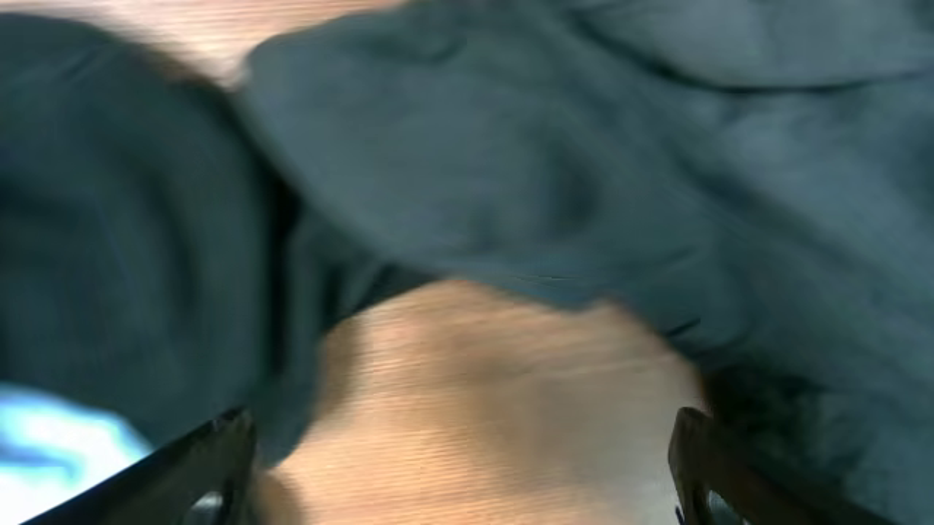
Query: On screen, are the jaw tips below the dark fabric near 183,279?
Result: Yes.
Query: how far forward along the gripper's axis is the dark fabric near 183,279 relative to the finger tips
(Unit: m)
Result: Around 0.062m to go.
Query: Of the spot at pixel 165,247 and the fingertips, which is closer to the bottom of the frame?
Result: The fingertips are closer to the bottom edge than the spot at pixel 165,247.
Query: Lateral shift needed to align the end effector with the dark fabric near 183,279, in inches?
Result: My estimate is 3.6in to the left.
